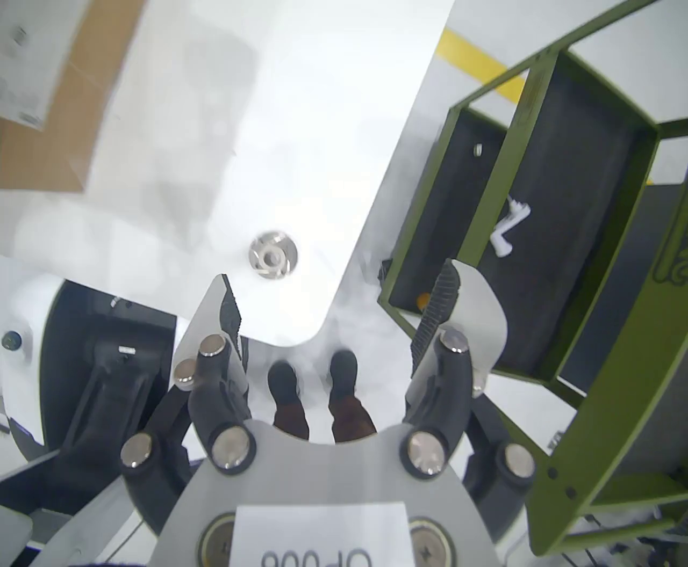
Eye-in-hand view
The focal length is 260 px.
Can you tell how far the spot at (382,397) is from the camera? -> 1.143 m.
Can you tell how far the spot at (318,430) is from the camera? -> 1.121 m.
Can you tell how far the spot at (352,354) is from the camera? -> 1.047 m.
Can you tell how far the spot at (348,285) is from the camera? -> 0.993 m.
